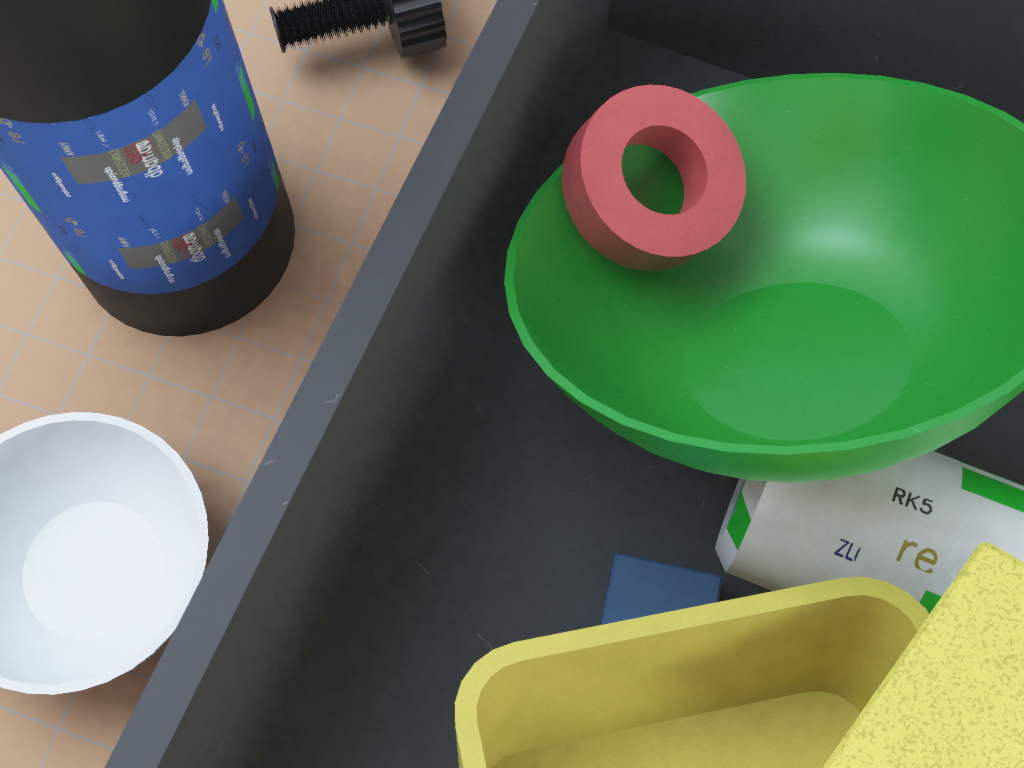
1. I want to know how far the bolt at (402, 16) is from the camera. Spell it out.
Fifty-three centimetres
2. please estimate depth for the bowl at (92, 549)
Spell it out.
Forty-eight centimetres
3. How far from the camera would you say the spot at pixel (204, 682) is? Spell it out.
Thirty-six centimetres
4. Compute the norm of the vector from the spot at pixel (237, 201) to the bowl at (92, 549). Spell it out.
Fourteen centimetres
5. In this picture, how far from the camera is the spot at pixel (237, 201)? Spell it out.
Forty-six centimetres
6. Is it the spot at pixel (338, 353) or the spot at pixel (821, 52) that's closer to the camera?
The spot at pixel (338, 353)
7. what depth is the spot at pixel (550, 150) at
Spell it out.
Fifty-four centimetres
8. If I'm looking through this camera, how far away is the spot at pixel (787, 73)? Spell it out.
Fifty-four centimetres
